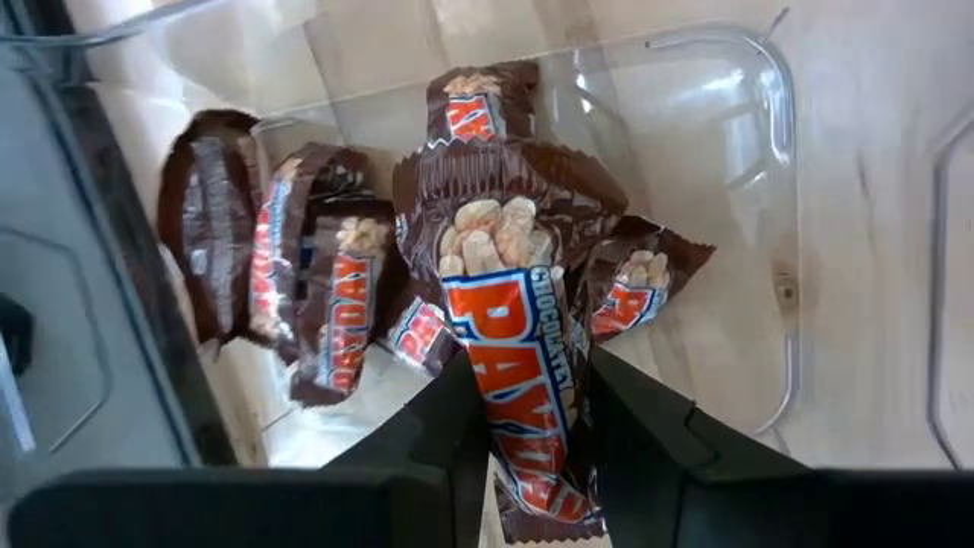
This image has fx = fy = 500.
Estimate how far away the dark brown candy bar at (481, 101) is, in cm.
16.2
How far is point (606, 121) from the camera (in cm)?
17.1
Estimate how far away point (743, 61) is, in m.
0.154
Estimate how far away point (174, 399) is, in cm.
25.0
